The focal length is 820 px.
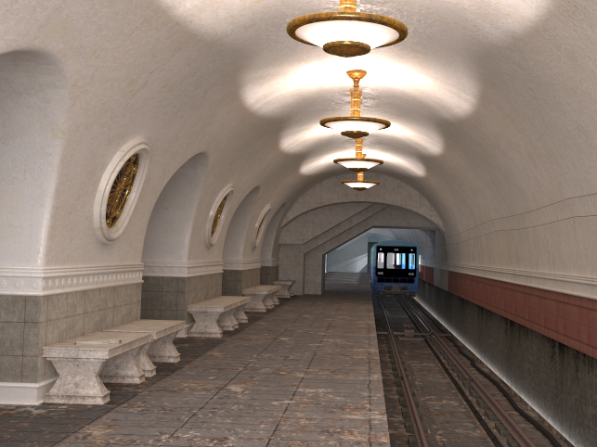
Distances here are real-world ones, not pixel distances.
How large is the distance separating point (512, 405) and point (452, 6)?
765cm

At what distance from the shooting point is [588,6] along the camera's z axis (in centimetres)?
616

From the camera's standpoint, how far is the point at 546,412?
12274 millimetres

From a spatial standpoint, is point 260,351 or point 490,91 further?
point 260,351

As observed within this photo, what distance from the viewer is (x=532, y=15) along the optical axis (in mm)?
7057

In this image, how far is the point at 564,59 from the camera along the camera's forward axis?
741 cm

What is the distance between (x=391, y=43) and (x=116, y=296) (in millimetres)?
4730

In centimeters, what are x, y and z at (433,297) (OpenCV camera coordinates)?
(551, 302, 3348)

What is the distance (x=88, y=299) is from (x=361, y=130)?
4.51m

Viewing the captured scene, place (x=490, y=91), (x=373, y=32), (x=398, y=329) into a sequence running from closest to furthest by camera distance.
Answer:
(x=373, y=32) → (x=490, y=91) → (x=398, y=329)

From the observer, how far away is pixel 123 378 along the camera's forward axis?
29.0 ft

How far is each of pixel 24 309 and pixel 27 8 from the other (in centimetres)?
308

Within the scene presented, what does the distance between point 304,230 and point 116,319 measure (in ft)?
56.6

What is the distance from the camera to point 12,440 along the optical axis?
6.15 m

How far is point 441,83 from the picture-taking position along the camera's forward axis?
36.6 feet

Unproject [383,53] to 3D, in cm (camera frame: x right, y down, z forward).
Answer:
(109, -218, 1044)

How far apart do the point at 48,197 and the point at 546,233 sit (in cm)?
716

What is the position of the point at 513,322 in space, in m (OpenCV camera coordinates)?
(4.00, 1.84, 15.12)

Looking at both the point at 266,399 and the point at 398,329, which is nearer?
the point at 266,399

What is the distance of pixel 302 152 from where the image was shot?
18400mm

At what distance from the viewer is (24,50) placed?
594 centimetres

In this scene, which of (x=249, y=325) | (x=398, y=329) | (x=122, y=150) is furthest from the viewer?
(x=398, y=329)
